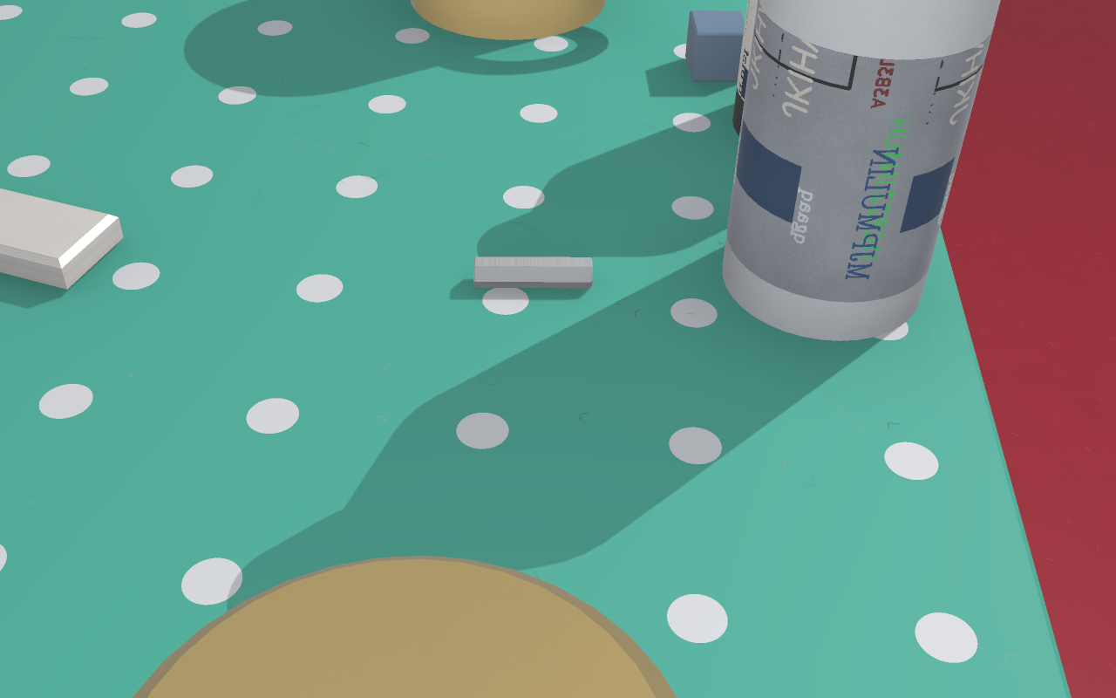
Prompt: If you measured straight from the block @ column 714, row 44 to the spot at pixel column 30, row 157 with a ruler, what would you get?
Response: Roughly 26.1 cm

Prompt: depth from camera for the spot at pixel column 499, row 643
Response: Roughly 15.9 cm

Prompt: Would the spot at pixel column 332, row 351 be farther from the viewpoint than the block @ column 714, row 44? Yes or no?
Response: No

